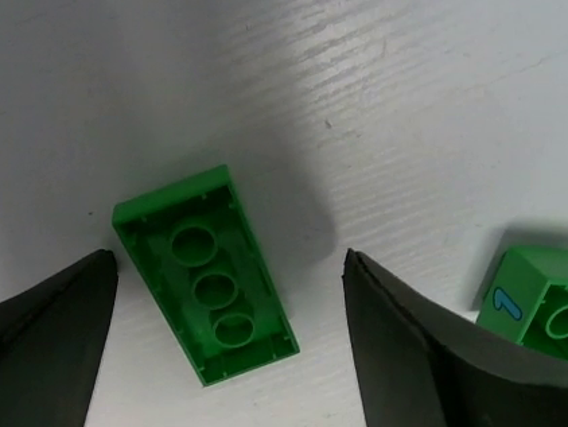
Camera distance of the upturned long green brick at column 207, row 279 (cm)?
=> 15.0cm.
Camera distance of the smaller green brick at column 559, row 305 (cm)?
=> 16.4cm.
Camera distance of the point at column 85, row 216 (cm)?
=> 13.9cm.
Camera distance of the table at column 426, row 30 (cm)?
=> 13.3cm.
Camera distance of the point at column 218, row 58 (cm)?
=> 12.6cm.
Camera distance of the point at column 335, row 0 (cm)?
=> 12.5cm.
